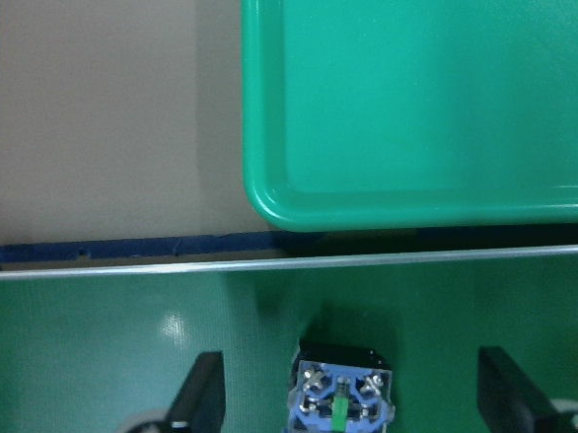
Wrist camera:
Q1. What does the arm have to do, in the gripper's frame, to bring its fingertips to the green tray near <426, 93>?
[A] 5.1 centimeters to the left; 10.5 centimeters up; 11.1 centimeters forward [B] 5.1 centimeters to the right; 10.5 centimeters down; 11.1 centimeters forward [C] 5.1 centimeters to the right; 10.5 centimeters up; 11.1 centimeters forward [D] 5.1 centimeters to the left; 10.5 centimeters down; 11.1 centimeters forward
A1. [C]

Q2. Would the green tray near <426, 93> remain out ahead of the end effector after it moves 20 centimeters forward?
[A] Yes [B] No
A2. [B]

